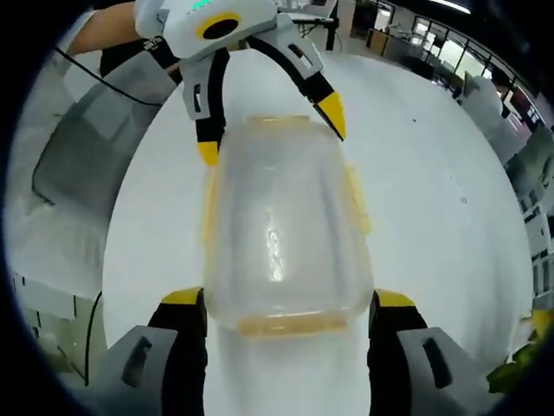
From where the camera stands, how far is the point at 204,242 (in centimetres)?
18.5

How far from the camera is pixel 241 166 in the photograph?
0.159 m

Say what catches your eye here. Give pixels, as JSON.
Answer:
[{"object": "container", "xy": [286, 234]}]

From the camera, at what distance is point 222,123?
0.485ft

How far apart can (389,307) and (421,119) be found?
0.465 m

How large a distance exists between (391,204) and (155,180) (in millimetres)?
330

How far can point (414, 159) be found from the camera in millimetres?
249

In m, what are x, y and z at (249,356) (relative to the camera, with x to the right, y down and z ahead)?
(-0.034, 0.141, 0.135)

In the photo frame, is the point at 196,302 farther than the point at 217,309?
No

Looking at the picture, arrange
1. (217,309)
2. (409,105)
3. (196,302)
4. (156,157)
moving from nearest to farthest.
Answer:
1. (196,302)
2. (217,309)
3. (156,157)
4. (409,105)

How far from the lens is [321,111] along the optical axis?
5.39 inches

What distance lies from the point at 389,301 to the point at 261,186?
0.129m

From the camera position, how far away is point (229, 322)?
100 mm

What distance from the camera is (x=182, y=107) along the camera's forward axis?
30.3 centimetres

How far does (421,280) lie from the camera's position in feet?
0.543

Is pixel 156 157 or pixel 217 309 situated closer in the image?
pixel 217 309

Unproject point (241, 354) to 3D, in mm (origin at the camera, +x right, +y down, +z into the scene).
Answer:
(-42, 139, 136)

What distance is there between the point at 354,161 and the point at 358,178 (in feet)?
0.093
